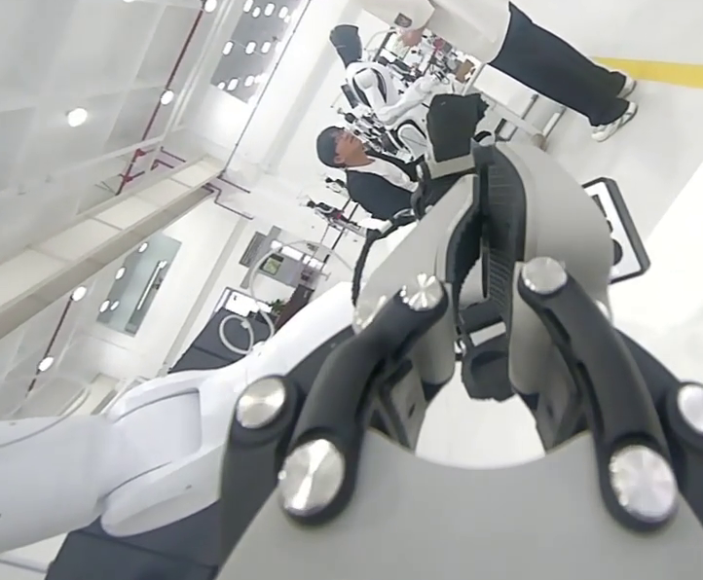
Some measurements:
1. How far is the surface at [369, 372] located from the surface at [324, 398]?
0.3 inches.
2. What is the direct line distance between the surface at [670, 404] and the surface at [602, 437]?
0.5 inches.
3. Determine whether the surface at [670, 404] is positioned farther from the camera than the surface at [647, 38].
No.
